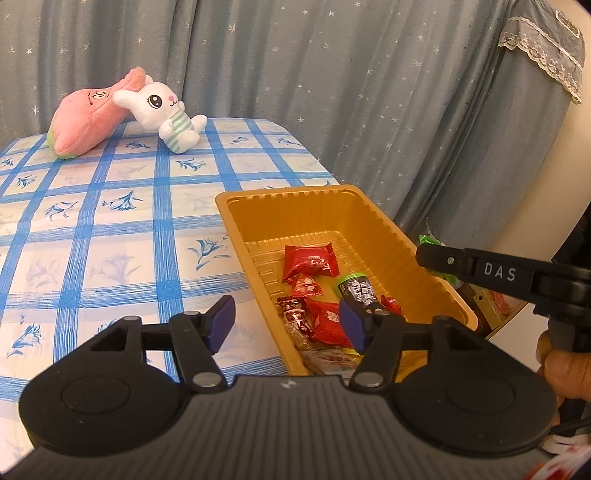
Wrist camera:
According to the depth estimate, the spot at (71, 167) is 39 cm from the camera.
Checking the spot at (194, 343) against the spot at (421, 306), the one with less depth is the spot at (194, 343).
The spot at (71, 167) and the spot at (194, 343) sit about 52 cm from each other.
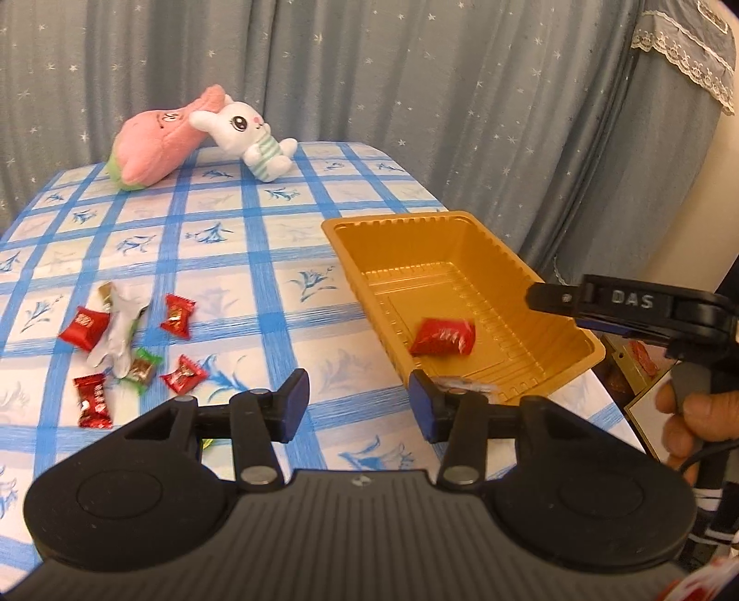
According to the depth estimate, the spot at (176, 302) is 31 cm from the camera.
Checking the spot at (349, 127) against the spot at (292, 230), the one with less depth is the spot at (292, 230).
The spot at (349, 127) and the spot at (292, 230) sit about 51 cm from each other.
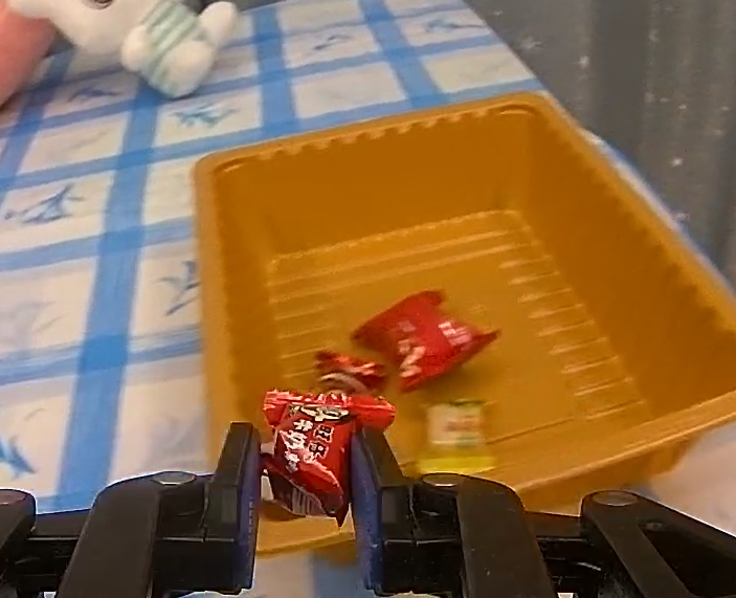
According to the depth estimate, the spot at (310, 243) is 46 cm from the camera.
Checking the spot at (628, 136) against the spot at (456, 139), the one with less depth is the spot at (456, 139).
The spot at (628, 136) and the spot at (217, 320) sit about 97 cm from each other.
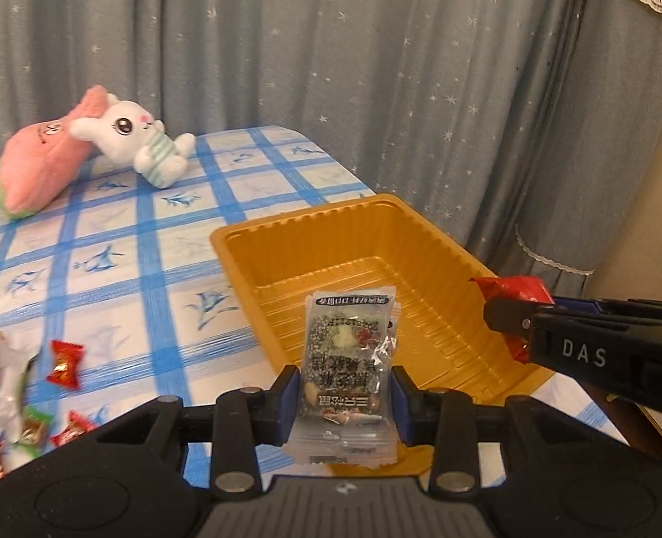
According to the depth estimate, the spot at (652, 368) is 8 cm from the camera.
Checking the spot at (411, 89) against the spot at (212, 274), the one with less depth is the spot at (212, 274).
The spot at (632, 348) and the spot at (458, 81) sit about 107 cm from each other.
